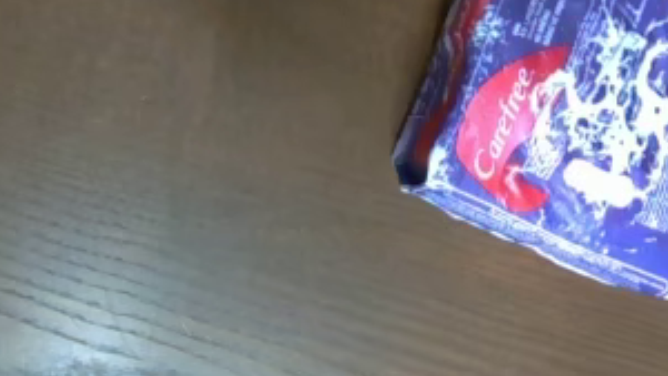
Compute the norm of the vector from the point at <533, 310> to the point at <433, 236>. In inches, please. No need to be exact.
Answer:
Approx. 2 inches
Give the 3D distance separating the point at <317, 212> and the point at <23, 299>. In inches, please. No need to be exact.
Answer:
Approx. 5 inches
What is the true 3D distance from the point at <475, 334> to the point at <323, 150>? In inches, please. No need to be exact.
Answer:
Approx. 4 inches
